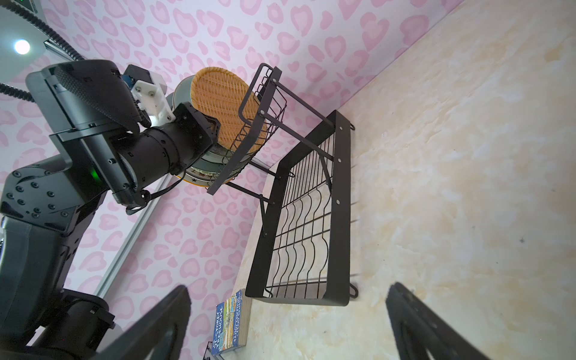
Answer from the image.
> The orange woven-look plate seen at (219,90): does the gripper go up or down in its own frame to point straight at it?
up
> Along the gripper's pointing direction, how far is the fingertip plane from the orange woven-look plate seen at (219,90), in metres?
0.397
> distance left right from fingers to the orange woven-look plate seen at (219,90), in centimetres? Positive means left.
13.6
